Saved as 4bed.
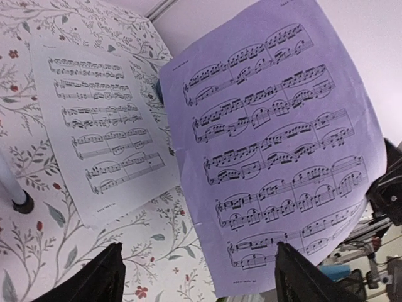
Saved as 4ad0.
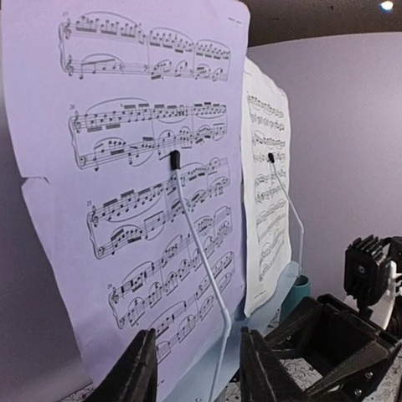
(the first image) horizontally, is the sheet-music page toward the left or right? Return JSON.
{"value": "left"}
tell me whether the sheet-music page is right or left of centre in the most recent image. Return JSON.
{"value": "right"}
